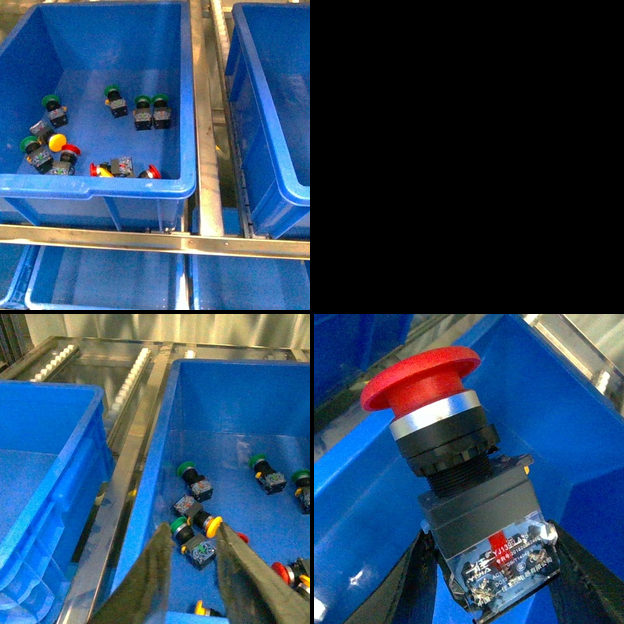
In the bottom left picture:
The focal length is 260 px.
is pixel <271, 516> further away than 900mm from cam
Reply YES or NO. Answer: NO
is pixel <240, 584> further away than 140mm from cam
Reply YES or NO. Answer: NO
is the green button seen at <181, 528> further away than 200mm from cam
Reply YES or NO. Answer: YES
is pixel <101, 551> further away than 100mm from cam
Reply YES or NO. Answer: YES
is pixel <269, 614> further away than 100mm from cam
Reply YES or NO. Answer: NO
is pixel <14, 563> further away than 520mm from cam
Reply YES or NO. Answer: NO
